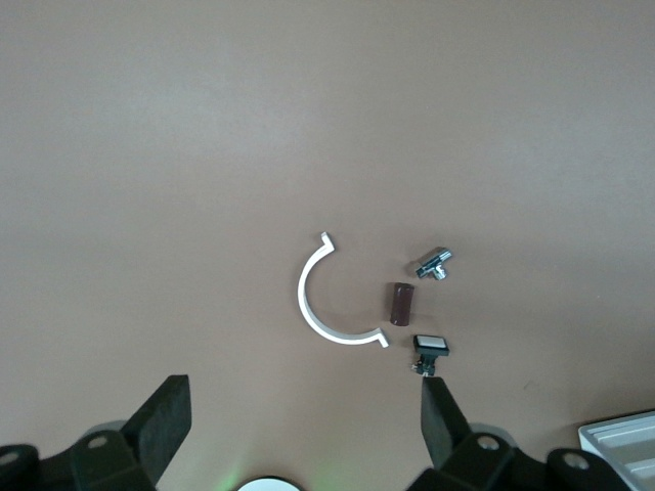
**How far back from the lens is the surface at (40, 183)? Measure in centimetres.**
60.6 cm

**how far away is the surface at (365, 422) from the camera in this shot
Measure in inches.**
26.3 in

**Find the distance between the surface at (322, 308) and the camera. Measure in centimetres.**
62.9 cm

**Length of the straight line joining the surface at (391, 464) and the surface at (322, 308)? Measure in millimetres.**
307 mm

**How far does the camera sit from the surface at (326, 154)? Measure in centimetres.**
58.3 cm

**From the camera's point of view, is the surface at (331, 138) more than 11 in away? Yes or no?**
yes

